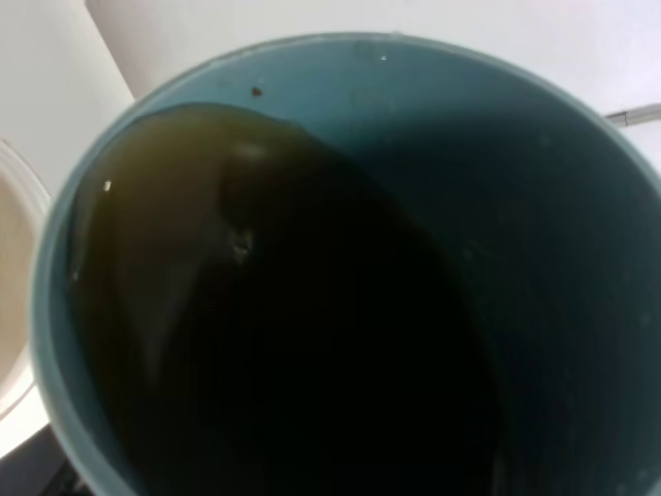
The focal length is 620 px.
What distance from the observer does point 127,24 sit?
1.300 feet

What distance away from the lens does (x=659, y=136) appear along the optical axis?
47.1 centimetres

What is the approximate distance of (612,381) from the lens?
0.104 meters

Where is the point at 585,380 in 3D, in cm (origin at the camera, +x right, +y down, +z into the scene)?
(4.5, 2.3, 11.1)

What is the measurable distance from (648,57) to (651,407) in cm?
40.2

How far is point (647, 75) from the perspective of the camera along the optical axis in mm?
435

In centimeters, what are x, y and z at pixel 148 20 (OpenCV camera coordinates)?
(-11.3, -14.6, 39.6)

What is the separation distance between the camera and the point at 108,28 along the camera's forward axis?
0.397 m

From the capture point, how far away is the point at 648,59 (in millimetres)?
426

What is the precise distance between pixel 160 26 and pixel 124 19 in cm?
2.2

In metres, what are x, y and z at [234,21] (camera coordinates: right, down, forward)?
(-0.060, -0.148, 0.401)

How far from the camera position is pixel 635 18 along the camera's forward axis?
0.406 metres

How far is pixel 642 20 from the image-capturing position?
1.335ft

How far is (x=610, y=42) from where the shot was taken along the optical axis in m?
0.420
